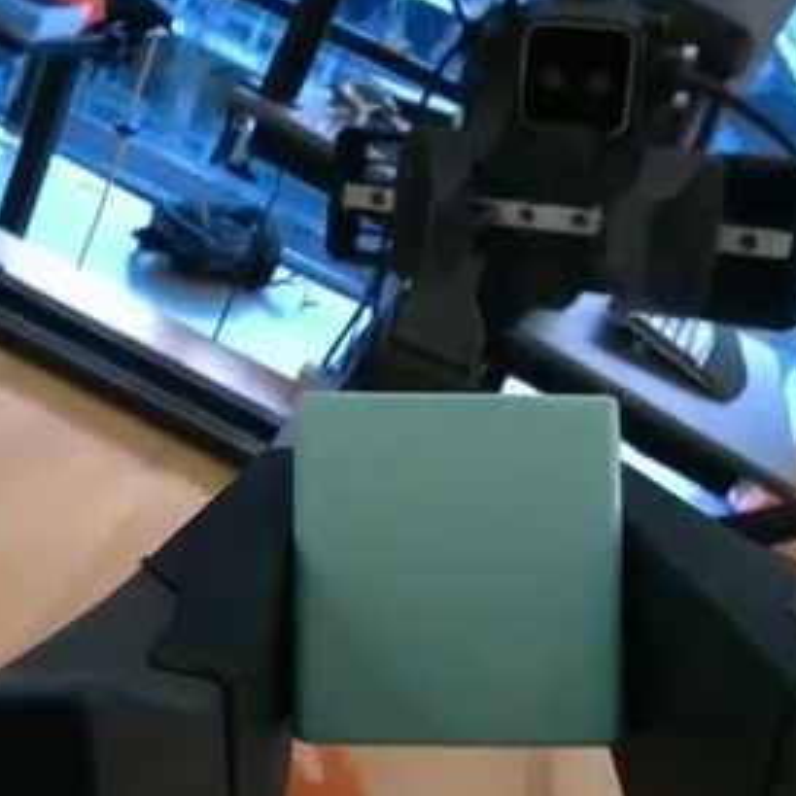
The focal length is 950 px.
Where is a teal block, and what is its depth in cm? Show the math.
Location: (456, 488)
Edge pixels: (457, 395), (457, 744)
Size in pixels = 744 − 395 = 349 px
Physical size ≈ 3.1 cm
Distance = focal length × physical size / size in pixels = 950 × 3.1 / 349 = 8.4 cm
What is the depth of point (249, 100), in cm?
112.2
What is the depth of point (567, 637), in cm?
8.4
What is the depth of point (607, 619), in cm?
8.4
